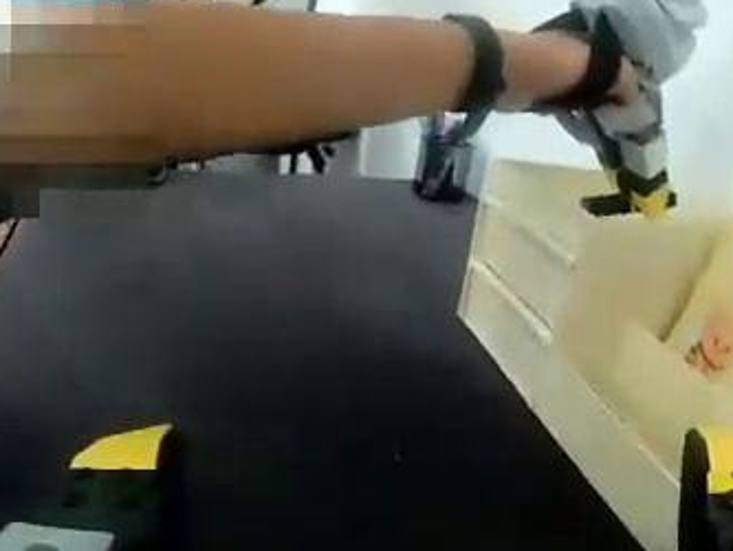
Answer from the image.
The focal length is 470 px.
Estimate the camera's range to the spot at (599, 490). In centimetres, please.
23.7 centimeters or so.

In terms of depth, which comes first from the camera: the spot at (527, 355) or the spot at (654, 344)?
The spot at (654, 344) is closest.

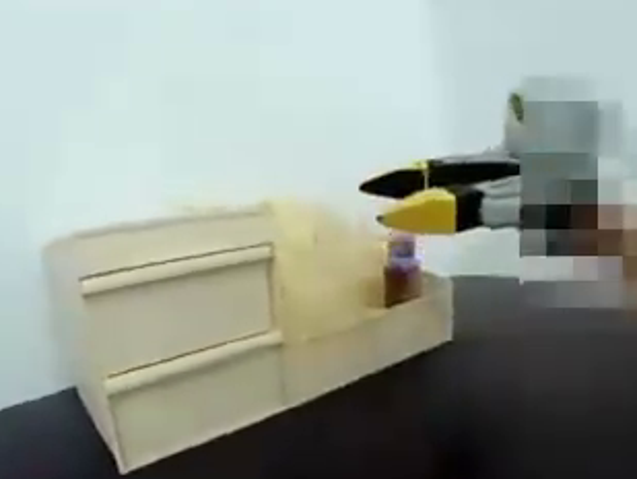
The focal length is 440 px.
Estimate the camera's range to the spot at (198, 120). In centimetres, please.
48.4 centimeters or so.

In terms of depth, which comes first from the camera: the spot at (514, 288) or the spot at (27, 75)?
The spot at (27, 75) is closest.

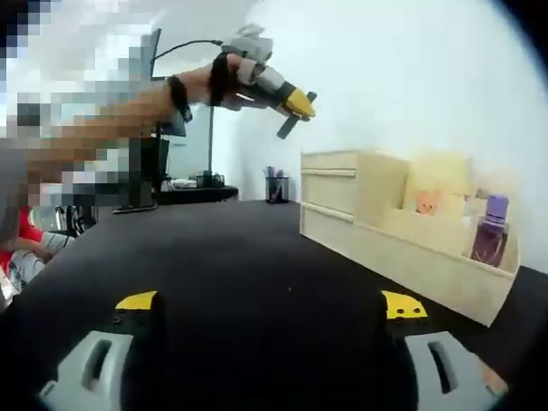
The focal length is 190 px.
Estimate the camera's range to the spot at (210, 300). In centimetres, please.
15.6 centimeters or so.

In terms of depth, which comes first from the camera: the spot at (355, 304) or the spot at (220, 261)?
The spot at (355, 304) is closest.

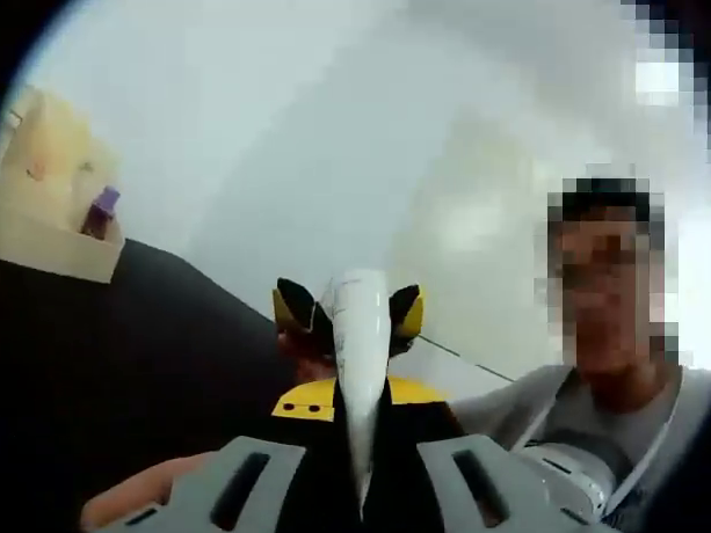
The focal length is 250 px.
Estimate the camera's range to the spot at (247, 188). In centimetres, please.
61.4 centimeters or so.

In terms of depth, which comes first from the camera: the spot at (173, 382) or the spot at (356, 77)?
The spot at (173, 382) is closest.

